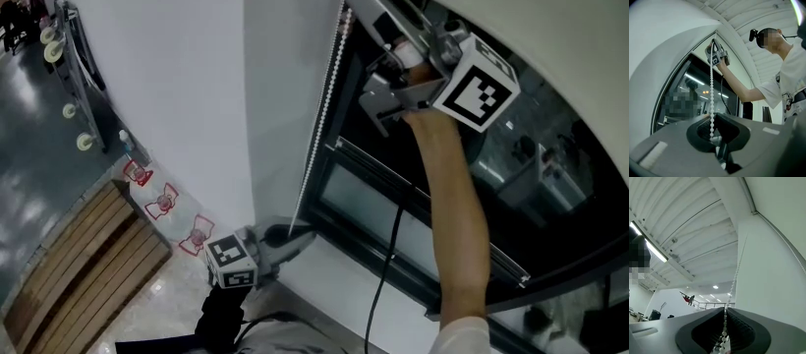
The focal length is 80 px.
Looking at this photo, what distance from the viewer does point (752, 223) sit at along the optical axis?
0.532 m

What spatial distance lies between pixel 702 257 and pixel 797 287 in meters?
1.760

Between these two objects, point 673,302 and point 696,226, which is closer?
point 696,226

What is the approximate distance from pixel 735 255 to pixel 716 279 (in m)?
0.770

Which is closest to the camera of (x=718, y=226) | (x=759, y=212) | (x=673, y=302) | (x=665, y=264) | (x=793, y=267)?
(x=793, y=267)

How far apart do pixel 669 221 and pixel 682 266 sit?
126.9cm

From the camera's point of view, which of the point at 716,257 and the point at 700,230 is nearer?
the point at 700,230

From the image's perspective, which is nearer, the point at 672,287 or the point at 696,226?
the point at 696,226

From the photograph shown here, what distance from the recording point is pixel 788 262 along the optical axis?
17.9 cm

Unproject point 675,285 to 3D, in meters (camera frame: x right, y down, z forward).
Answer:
(-1.744, 0.772, 2.878)

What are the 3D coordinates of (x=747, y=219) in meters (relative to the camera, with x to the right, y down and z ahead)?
(0.284, -0.451, 0.654)

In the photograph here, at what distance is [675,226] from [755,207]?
133.7 cm

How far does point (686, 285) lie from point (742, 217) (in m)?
2.590

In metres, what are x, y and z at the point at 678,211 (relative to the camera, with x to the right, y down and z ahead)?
(-0.650, -0.889, 1.085)

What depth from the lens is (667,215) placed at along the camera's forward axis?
114.4 centimetres

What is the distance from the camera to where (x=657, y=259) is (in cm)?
221.4

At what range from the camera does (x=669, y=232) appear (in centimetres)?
141.0

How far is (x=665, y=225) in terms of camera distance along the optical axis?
129.2 cm

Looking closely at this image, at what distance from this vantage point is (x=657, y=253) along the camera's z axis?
4.777 ft

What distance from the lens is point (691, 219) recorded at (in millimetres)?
1157

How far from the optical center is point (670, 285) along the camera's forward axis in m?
3.098

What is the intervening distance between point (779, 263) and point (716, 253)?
146.2 cm

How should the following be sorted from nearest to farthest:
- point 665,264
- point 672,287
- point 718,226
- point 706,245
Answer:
point 718,226, point 706,245, point 665,264, point 672,287
